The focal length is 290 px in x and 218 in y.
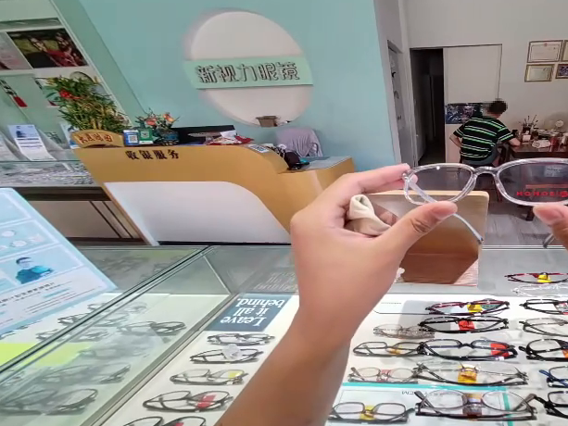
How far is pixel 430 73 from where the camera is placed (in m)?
4.64

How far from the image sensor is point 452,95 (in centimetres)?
335.8

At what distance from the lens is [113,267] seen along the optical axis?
139.9cm

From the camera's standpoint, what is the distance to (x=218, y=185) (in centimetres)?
232.2

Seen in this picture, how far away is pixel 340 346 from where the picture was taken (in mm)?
197

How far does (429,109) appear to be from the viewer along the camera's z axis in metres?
5.29

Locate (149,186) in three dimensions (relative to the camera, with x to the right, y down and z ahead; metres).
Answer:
(-0.779, -0.234, 2.591)

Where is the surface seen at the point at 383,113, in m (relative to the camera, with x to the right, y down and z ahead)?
(0.804, -1.187, 2.584)

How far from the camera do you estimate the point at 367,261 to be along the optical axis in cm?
17.7

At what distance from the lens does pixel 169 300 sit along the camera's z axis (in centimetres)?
110.1

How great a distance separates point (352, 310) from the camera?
18.3cm

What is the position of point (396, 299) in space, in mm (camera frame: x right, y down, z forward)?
(270, 306, 749)

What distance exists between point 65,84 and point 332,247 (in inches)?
98.88
